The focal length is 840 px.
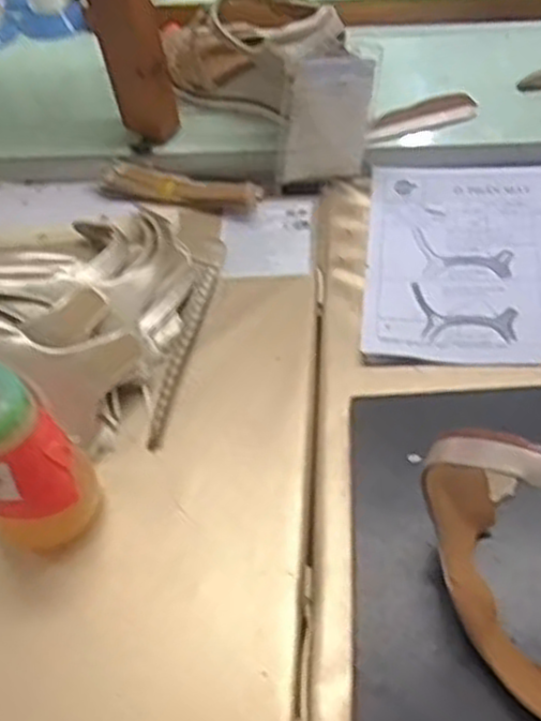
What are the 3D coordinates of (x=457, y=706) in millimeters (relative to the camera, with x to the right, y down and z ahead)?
(99, 182, 433)

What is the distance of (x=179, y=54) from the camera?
2.442 feet

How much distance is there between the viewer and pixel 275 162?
2.352ft

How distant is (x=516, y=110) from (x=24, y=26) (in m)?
0.512

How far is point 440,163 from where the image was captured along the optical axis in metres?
0.706

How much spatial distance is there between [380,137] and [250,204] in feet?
0.409

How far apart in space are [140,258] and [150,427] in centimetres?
13.2

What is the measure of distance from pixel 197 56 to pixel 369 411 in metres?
0.372

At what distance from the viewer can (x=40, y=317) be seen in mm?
585

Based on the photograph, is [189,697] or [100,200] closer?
[189,697]

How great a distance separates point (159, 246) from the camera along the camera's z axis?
25.39 inches

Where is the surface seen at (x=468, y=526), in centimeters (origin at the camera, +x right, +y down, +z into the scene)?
(11.4, 9.5, 47.3)

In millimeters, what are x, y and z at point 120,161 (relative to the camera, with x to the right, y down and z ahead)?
(-126, -171, 736)

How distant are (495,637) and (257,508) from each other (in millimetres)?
172

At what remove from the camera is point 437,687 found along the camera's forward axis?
442 mm

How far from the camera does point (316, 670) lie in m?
0.476

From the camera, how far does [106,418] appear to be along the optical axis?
591mm

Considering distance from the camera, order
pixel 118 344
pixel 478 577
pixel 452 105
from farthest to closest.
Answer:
1. pixel 452 105
2. pixel 118 344
3. pixel 478 577

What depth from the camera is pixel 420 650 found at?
45.7 centimetres

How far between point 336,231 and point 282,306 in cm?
9.2

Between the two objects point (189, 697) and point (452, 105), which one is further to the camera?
point (452, 105)

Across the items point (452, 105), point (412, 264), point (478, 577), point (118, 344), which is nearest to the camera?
point (478, 577)

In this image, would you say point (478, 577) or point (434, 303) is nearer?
point (478, 577)
